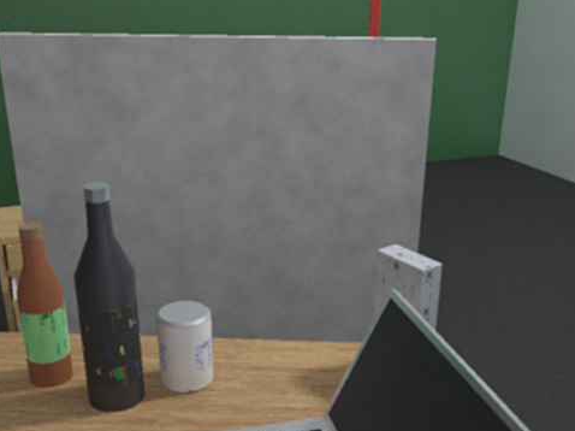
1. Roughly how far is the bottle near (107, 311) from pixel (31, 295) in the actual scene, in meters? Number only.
0.13
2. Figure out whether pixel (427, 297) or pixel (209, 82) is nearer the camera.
pixel (427, 297)
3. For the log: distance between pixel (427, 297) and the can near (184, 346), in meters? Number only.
0.33
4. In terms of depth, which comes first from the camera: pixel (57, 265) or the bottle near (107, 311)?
bottle near (107, 311)
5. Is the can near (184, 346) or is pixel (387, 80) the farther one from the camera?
pixel (387, 80)
